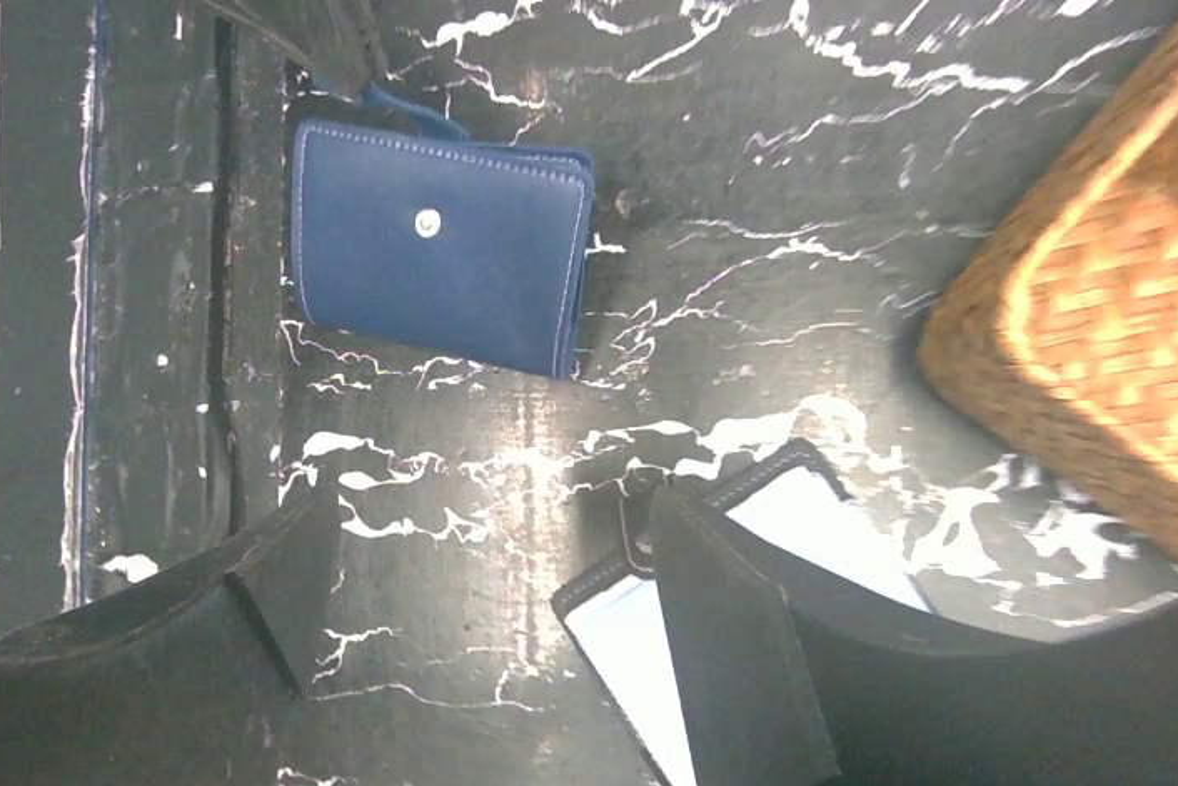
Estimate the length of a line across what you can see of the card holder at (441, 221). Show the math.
Physical size ≈ 10.1 cm
Opposite edges: (293, 194), (582, 260)
Apparent size = √((582 − 293)² + (260 − 194)²) = 296 px
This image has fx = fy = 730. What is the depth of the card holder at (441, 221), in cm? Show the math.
Depth = focal length × physical size ÷ apparent size = 730 × 10.1 ÷ 296 = 24.9 cm
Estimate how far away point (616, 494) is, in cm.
25.4
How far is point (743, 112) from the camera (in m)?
0.250
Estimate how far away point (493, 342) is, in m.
0.242
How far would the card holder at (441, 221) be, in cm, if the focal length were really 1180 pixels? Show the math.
Depth = focal length × physical size ÷ apparent size = 1180 × 10.1 ÷ 296 = 40.3 cm
